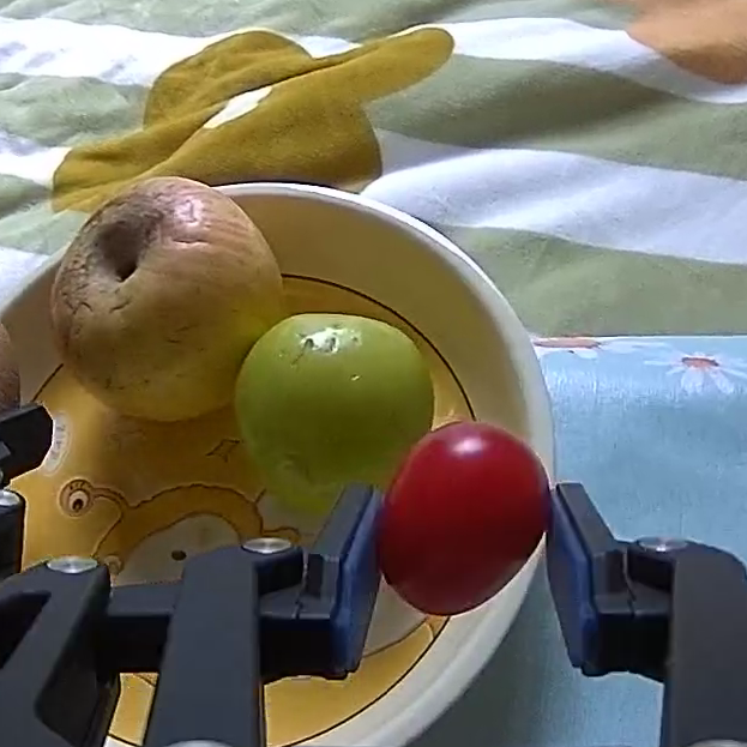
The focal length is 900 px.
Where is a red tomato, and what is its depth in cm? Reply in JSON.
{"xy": [464, 535], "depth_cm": 12.8}
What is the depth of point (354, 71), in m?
0.61
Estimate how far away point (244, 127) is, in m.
0.60
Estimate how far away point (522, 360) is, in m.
0.24
